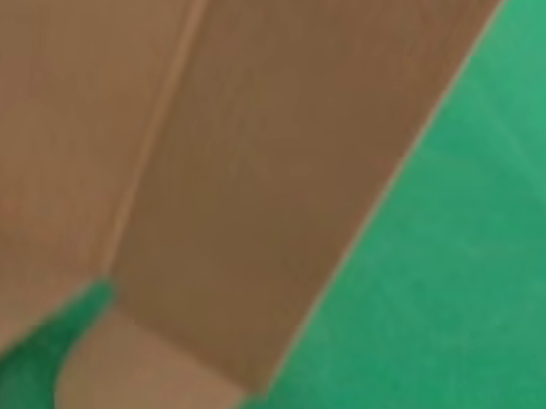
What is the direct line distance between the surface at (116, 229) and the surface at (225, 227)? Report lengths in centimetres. Around 3.4 cm.
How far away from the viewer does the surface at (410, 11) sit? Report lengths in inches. Around 6.1 in.
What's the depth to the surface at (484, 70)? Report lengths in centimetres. Around 43.4 cm.
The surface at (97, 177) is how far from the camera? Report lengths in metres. Around 0.208 m.
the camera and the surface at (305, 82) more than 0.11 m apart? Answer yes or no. Yes.
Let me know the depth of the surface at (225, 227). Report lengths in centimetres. Around 19.8 cm.
